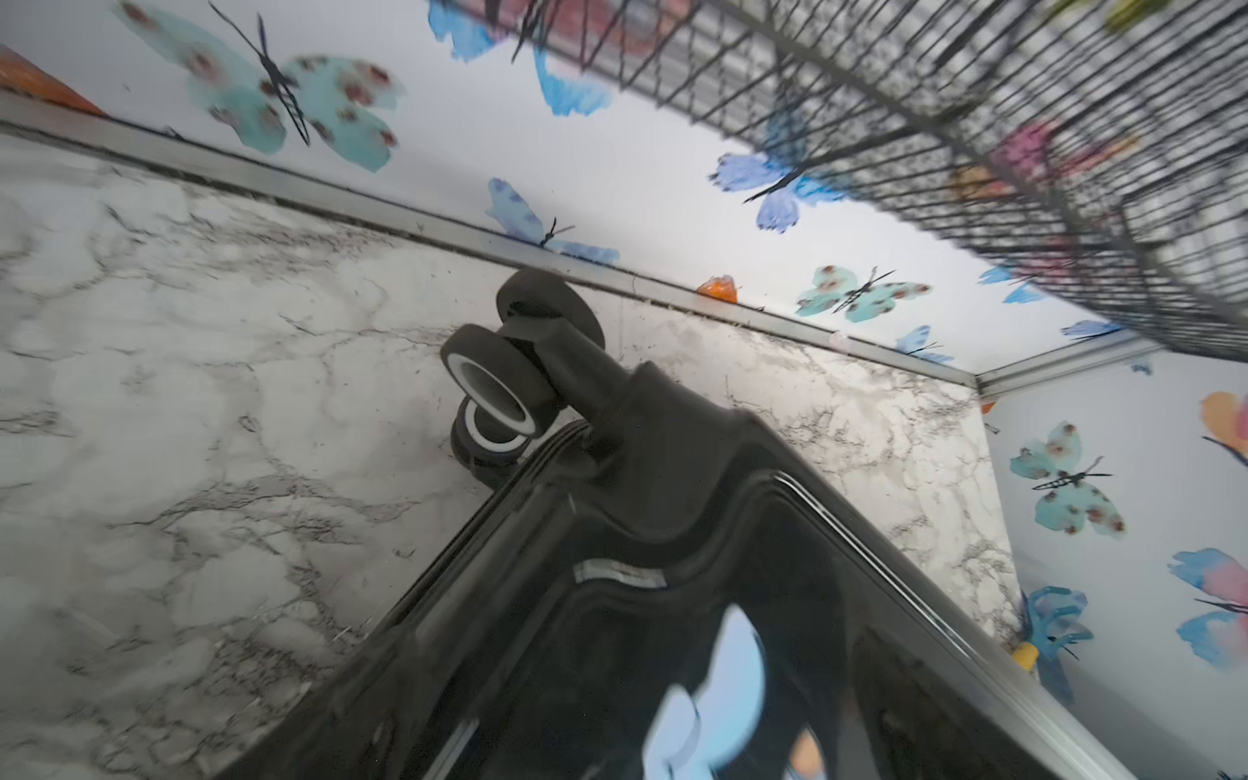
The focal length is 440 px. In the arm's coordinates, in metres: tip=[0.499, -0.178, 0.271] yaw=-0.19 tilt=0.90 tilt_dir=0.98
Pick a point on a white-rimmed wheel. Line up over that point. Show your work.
White-rimmed wheel: at (491, 369)
Spot straight below the gripper: (471, 584)
Error right in the image: about -0.026 m, ignoring height (the point only appears right of the landing spot because of the viewpoint)
Error up in the image: about 0.078 m
Image right, in the arm's axes = (cos(yaw), sin(yaw)) = (cos(-0.19), sin(-0.19)) = (0.982, -0.189)
Image up, in the arm's axes = (-sin(yaw), cos(yaw)) = (0.189, 0.982)
Move = error right * image right + error up * image up = -0.026 * (0.982, -0.189) + 0.078 * (0.189, 0.982) = (-0.011, 0.082) m
Goal = tip + move = (0.499, -0.178) + (-0.011, 0.082) = (0.488, -0.096) m
Distance to move = sqrt((-0.011)^2 + 0.082^2) = 0.083 m
Lined up before the move (within 0.02 m)? 0.083 >= 0.02, so no
